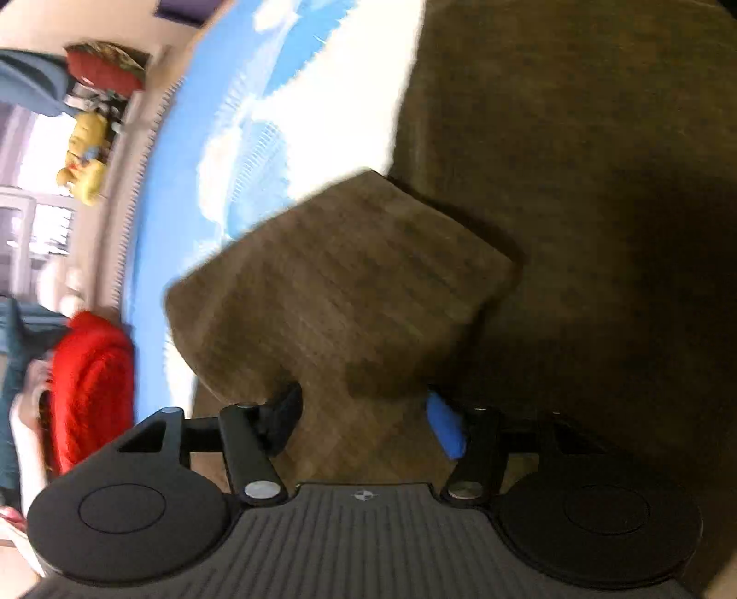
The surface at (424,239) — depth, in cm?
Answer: I'd say 14.2 centimetres.
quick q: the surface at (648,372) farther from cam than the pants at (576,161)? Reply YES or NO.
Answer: NO
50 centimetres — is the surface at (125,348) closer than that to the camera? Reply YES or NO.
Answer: NO
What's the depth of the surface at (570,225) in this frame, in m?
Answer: It's about 0.124 metres away.
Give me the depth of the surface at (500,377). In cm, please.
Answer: Somewhere near 13.0 centimetres.
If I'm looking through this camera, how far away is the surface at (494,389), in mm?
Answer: Approximately 131 millimetres.
